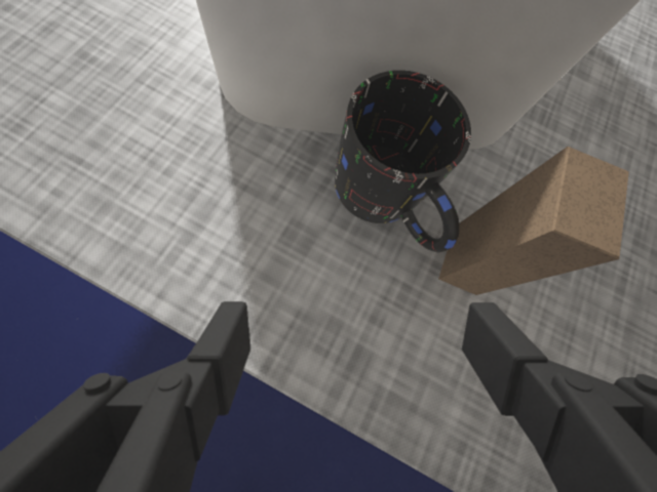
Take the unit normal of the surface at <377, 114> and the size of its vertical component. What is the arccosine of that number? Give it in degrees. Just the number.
89
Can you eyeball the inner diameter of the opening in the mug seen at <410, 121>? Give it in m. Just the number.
0.073
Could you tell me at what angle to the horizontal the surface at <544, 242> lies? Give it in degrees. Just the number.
90
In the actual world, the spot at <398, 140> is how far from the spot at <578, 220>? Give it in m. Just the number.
0.155
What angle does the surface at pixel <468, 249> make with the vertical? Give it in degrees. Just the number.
0
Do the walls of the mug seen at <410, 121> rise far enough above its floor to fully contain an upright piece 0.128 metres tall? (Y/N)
N
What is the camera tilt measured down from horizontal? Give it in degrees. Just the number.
72
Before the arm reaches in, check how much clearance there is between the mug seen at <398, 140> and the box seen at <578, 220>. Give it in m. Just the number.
0.014
